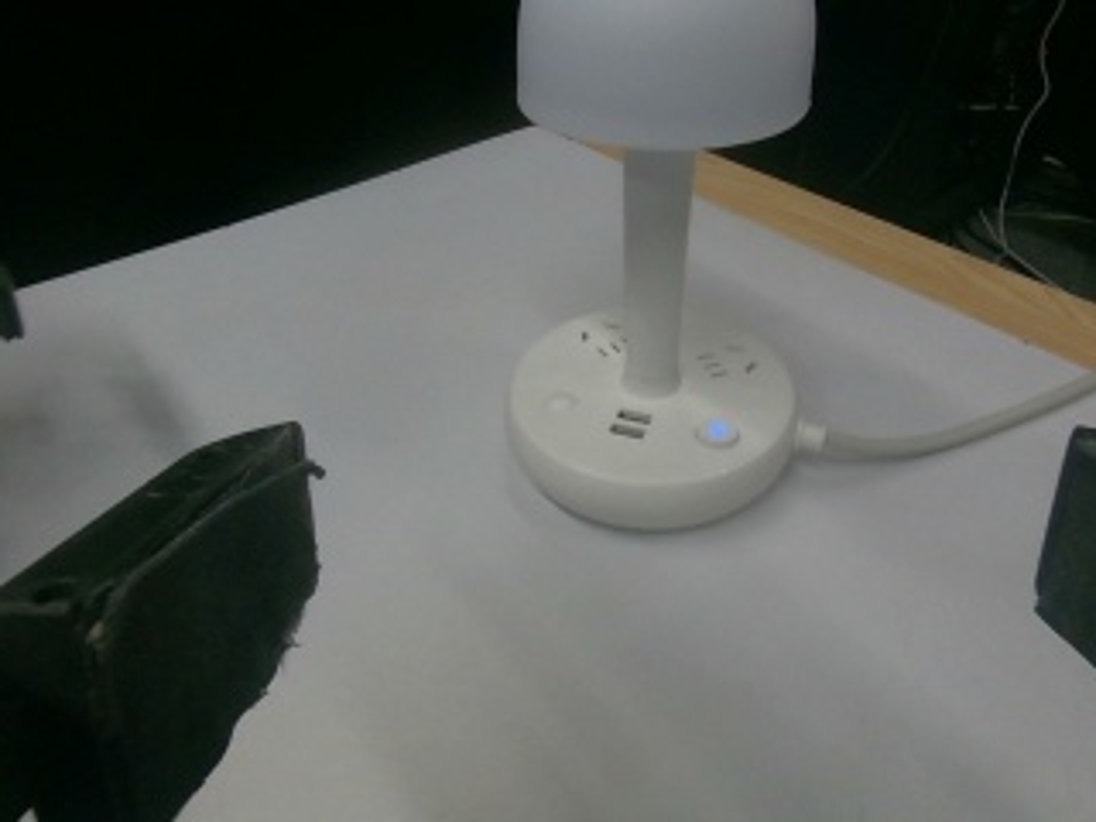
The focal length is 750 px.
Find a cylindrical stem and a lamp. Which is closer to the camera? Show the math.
Cylindrical stem: pixel (655, 169), depth: about 23.4 cm
Lamp: pixel (652, 395), depth: about 29.2 cm
Depths: 23.4 < 29.2
Closer: cylindrical stem
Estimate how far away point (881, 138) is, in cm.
147.3
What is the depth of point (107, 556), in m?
0.060
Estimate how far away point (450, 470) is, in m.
0.305
